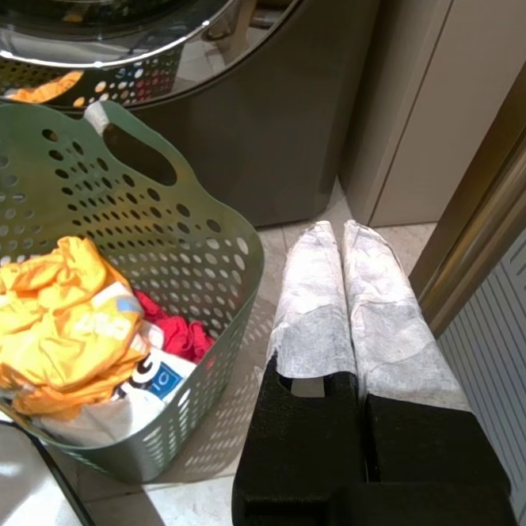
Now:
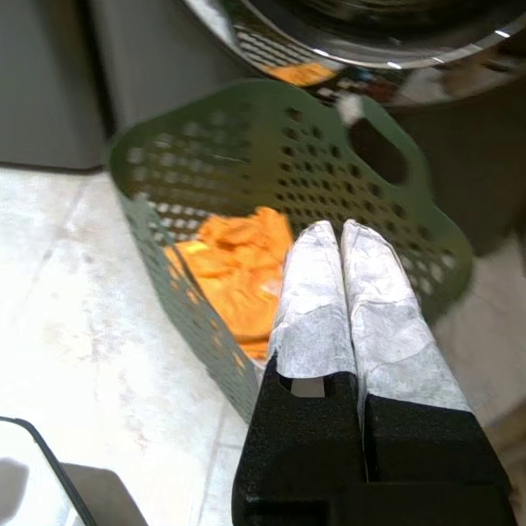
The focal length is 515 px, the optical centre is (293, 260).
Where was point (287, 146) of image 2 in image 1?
[60, 169]
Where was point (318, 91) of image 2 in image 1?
[73, 103]
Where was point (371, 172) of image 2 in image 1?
[142, 177]
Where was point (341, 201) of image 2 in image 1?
[131, 213]
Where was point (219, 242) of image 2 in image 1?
[17, 291]
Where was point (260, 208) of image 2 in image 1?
[61, 240]
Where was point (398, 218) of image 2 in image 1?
[184, 217]
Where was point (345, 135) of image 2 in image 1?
[105, 145]
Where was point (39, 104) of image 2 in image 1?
out of view
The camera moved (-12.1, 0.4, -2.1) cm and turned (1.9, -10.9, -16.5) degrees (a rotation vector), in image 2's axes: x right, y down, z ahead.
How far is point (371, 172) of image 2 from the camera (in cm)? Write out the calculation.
Same point in image 1: (142, 177)
Lens distortion: small
Corrected for the turn = (142, 177) rotated by (-1.9, 10.9, 16.5) degrees = (269, 172)
Disparity in x = 269 − 371 = -102 px
Pixels from centre = 269 − 293 = -24 px
Depth = (focal length × move right − pixels from centre × move ahead) ÷ disparity = (515 × (-12.1) − (-24) × (-2.1)) ÷ (-102) = (-6231.5 − 50.4) ÷ (-102) = -6281.9 ÷ (-102) = 61.6 cm
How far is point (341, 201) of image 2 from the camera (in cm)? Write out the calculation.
Same point in image 1: (131, 213)
Lens distortion: small
Corrected for the turn = (131, 213) rotated by (-1.9, 10.9, 16.5) degrees = (249, 203)
Disparity in x = 249 − 341 = -92 px
Pixels from centre = 249 − 293 = -44 px
Depth = (focal length × move right − pixels from centre × move ahead) ÷ disparity = (515 × (-12.1) − (-44) × (-2.1)) ÷ (-92) = (-6231.5 − 92.4) ÷ (-92) = -6323.9 ÷ (-92) = 68.7 cm
